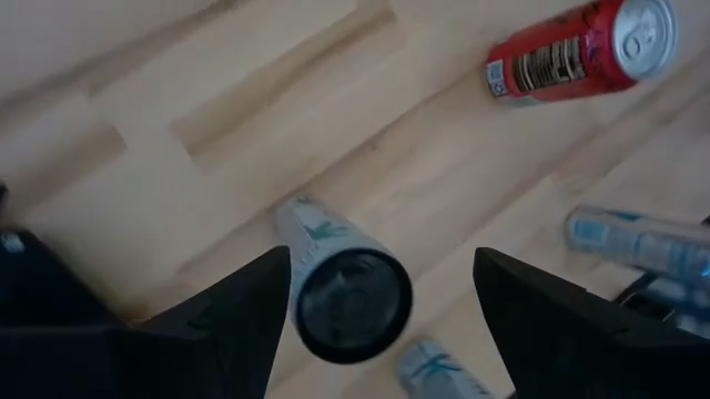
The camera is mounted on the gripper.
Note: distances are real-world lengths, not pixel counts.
Between the spot at pixel <333, 44> and the spot at pixel <37, 181>, the distance is 23 centimeters.
Out of the spot at pixel <261, 81> and the spot at pixel <548, 261>, closest to the camera is the spot at pixel <261, 81>.
The camera is separated from the spot at pixel <186, 102> by 26 centimeters.
